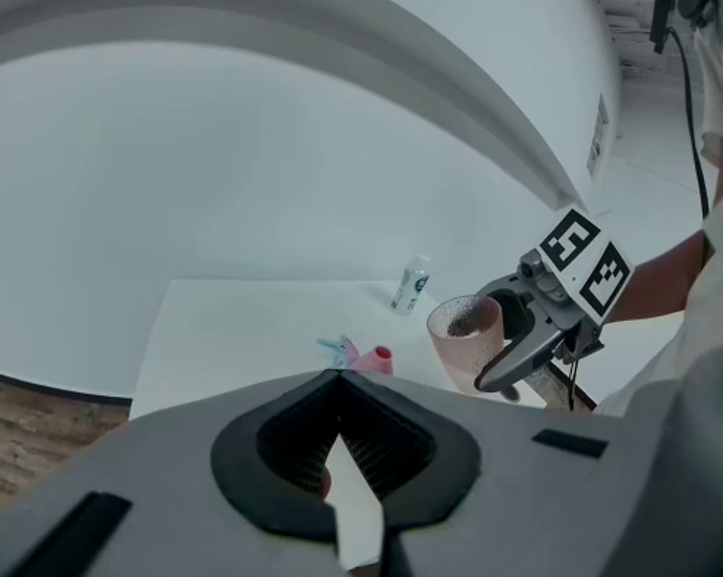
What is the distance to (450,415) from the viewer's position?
0.071 metres

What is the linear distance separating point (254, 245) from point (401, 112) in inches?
22.20

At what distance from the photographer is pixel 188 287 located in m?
0.445

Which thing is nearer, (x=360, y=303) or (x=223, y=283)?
(x=223, y=283)

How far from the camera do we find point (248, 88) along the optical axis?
0.332m

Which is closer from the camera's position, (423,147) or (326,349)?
(326,349)

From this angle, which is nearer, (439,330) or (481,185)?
(439,330)

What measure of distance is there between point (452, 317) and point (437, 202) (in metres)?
0.622

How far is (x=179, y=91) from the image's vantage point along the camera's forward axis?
0.265 meters

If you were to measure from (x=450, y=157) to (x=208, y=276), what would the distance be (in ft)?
2.835

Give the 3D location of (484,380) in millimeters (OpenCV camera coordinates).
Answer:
(120, 90, 199)

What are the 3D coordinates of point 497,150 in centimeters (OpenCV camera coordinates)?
(58.6, -55.9, 75.4)

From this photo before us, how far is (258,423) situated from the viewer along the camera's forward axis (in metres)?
0.062

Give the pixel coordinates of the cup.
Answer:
(464, 337)

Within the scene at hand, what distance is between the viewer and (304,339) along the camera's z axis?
0.449 metres

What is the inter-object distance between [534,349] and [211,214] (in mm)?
636

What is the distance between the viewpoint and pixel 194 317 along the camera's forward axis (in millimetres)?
386

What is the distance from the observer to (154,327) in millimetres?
324
